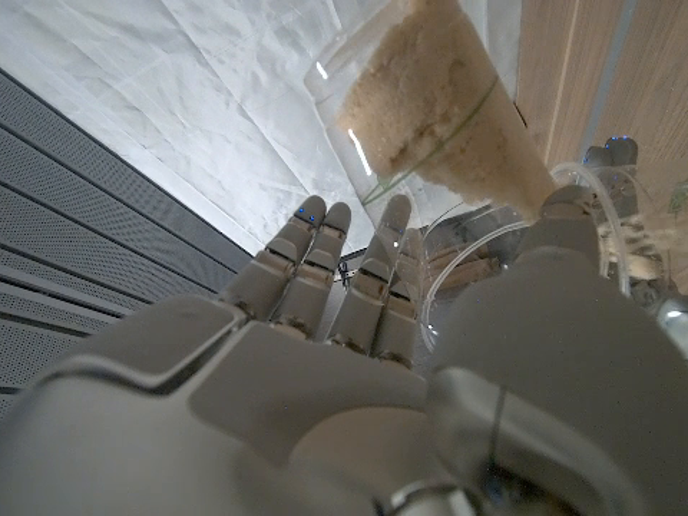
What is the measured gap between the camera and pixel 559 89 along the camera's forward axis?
52.5 cm

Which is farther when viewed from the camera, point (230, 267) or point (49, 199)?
point (230, 267)

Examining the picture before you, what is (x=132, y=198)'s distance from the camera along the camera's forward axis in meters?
1.549

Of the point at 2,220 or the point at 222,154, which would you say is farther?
the point at 2,220

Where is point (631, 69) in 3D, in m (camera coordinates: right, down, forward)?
(0.334, -0.201, 0.357)

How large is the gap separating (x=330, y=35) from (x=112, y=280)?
4.321ft

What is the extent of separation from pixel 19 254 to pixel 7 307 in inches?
6.54

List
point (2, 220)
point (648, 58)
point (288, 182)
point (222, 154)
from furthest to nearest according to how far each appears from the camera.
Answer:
point (2, 220), point (288, 182), point (222, 154), point (648, 58)

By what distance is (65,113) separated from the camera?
635 mm

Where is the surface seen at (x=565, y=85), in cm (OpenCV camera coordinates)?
(36.0, -25.8, 50.5)

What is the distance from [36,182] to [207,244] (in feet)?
2.601

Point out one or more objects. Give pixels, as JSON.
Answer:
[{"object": "tilted sugar cup", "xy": [436, 115]}]

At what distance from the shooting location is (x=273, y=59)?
596 mm

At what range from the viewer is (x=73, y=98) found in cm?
61.3

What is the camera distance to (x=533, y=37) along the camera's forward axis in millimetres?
565

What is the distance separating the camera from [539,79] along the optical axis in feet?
1.925

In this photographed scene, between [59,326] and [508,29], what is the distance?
1575 mm

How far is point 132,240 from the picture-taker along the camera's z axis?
151.2 cm
